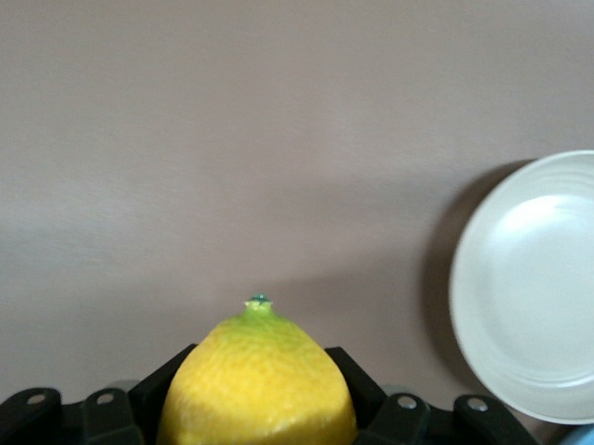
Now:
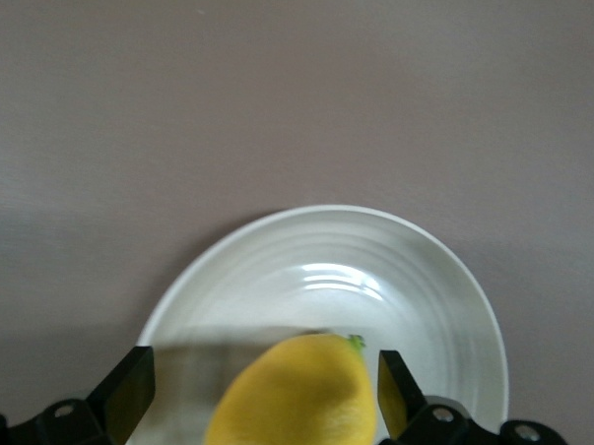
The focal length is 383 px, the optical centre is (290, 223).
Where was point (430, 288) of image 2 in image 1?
out of view
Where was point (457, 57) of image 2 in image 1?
out of view
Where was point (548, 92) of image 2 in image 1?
out of view
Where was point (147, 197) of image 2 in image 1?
[423, 172]
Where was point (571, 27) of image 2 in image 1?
out of view
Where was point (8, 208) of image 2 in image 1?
[345, 195]
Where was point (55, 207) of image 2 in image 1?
[371, 189]
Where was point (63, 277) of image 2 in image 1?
[384, 233]
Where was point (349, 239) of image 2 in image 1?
[571, 175]
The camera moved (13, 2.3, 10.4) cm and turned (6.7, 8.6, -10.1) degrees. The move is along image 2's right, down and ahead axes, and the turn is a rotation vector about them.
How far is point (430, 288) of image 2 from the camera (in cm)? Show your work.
In image 1: out of view, so can't triangulate
Estimated depth ≈ 20.7 cm
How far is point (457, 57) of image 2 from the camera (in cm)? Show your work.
In image 1: out of view, so can't triangulate
Estimated depth ≈ 23.8 cm
